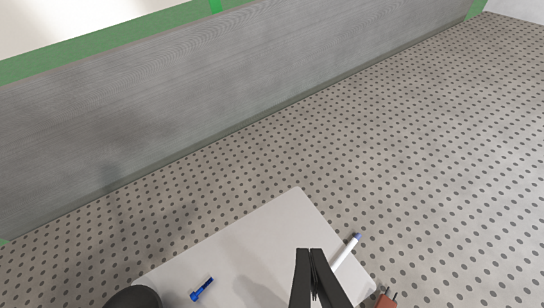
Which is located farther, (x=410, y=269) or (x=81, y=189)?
(x=81, y=189)

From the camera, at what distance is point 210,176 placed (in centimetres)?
55.2

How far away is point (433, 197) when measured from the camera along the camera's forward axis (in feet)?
1.495

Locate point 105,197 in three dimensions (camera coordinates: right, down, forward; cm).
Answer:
(-40.7, 10.6, 55.0)

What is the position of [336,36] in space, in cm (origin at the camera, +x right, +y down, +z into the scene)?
(19.7, -36.0, 68.9)

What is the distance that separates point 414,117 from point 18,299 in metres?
0.949

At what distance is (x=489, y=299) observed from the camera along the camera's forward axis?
34.6 centimetres

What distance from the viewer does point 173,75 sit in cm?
51.9

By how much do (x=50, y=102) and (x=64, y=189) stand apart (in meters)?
0.245

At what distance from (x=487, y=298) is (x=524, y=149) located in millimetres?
359

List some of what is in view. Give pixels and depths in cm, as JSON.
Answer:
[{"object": "bolt", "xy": [195, 294], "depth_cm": 38.7}, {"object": "pen", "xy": [345, 251], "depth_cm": 40.2}, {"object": "plug", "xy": [385, 301], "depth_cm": 34.4}]

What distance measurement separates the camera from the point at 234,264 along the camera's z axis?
421 mm

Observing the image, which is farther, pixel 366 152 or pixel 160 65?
pixel 366 152

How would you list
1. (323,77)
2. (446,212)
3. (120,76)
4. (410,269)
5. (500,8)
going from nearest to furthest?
(410,269) → (446,212) → (120,76) → (323,77) → (500,8)

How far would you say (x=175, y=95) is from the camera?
0.552m

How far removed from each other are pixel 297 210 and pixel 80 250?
464 millimetres

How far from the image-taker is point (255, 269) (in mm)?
410

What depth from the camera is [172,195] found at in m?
0.531
